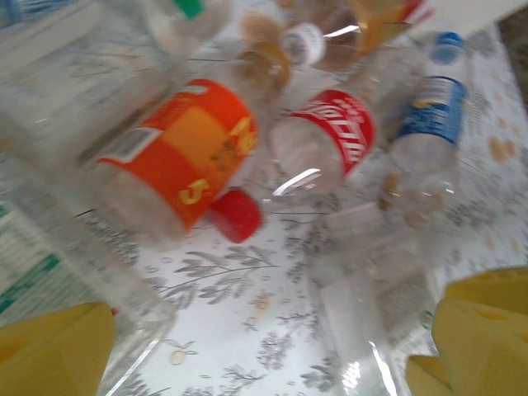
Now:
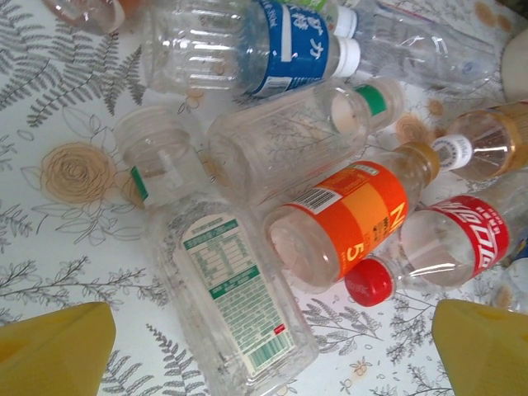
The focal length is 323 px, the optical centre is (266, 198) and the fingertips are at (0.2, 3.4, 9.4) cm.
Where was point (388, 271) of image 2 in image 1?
[251, 198]
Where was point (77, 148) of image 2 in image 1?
out of view
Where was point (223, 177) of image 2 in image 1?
[20, 149]
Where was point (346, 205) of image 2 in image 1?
[167, 141]
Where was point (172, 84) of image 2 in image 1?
out of view
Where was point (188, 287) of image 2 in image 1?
out of view
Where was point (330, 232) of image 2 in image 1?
[151, 179]
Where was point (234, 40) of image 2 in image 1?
out of view
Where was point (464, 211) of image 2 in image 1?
[322, 108]
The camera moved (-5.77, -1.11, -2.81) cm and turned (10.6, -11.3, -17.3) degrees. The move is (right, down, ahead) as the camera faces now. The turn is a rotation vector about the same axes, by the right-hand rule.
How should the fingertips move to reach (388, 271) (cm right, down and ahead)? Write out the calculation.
In image 1: (251, 198)
Lens distortion: small
Without the rotation = (251, 198) rotated by (-10.6, 11.3, 17.3) degrees = (306, 263)
Disparity in x = 306 - 388 = -82 px
Pixels from centre = 306 - 266 = 40 px
Depth = (focal length * move right - pixels from centre * move ahead) / disparity = (323 * (-5.77) - 40 * (-2.81)) / (-82) = (-1863.71 - (-112.4)) / (-82) = -1751.31 / (-82) = 21.4 cm
Right of the camera = (x - centre x) * depth / focal length = (388 - 266) * 21.4 / 323 = 8.1 cm
Down from the camera = (y - centre y) * depth / focal length = (271 - 198) * 21.4 / 323 = 4.8 cm
Offset = (right, down, depth) - fingertips = (8.1, 4.8, 21.4) - (0.2, 3.4, 9.4) = (7.9, 1.4, 12.0) cm
Would the fingertips close on that exact spot? no
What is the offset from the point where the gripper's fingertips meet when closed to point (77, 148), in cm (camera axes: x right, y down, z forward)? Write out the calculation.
In image 1: out of view, so can't triangulate
Depth: about 19.9 cm
Right of the camera: about -11.8 cm
Down from the camera: about -3.1 cm
Offset = (right, down, depth) - fingertips = (-11.8, -3.1, 19.9) - (0.2, 3.4, 9.4) = (-12.0, -6.5, 10.5) cm
Would the fingertips close on that exact spot? no
